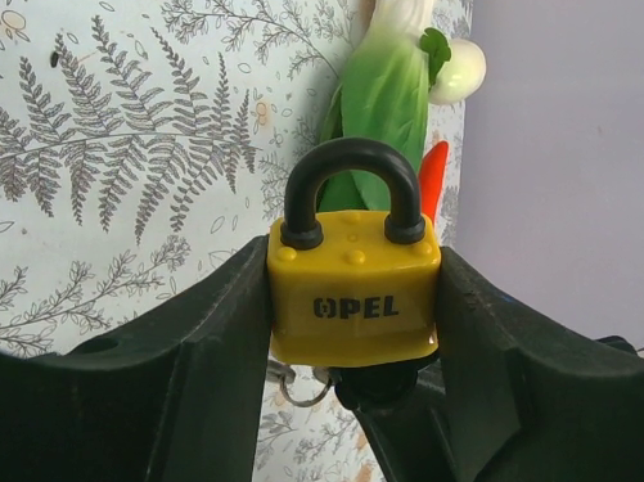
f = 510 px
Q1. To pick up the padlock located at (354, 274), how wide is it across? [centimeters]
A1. 4.3 cm

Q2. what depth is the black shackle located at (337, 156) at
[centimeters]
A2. 11.4 cm

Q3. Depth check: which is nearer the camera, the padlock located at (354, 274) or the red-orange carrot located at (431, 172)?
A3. the padlock

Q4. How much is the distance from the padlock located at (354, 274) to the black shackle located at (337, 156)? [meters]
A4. 0.029 m

